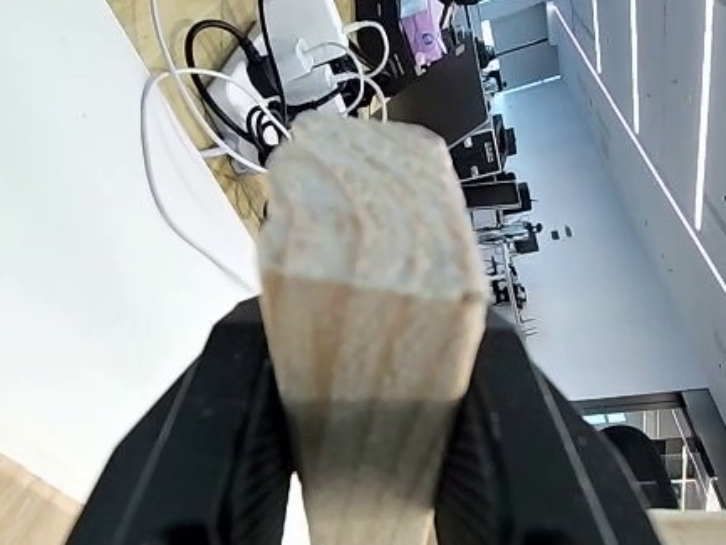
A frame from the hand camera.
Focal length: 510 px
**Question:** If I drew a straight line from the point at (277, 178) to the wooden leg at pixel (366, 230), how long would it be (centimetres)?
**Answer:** 1.5 centimeters.

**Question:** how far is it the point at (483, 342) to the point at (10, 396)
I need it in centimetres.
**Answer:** 26.0 centimeters.

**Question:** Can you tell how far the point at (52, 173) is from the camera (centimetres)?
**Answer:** 29.5 centimeters.

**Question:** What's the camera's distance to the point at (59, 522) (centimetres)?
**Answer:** 22.7 centimeters.

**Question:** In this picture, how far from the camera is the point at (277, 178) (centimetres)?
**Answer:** 6.7 centimeters.

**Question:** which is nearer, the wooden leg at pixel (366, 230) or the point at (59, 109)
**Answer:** The wooden leg at pixel (366, 230).

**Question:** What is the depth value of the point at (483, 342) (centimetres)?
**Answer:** 6.9 centimeters.

